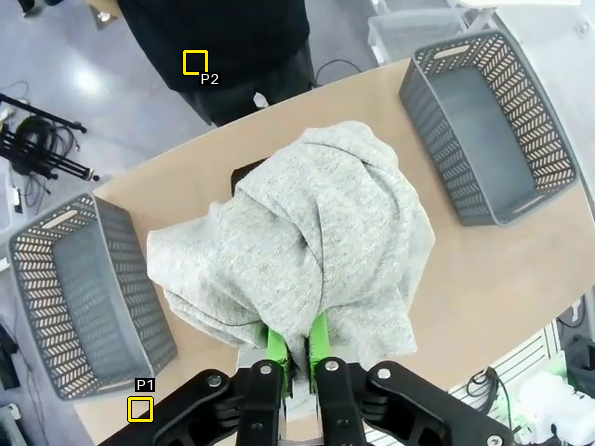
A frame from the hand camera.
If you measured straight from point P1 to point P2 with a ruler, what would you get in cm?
66.7 centimetres
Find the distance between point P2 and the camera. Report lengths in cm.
57.2 centimetres
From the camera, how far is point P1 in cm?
52.1 centimetres
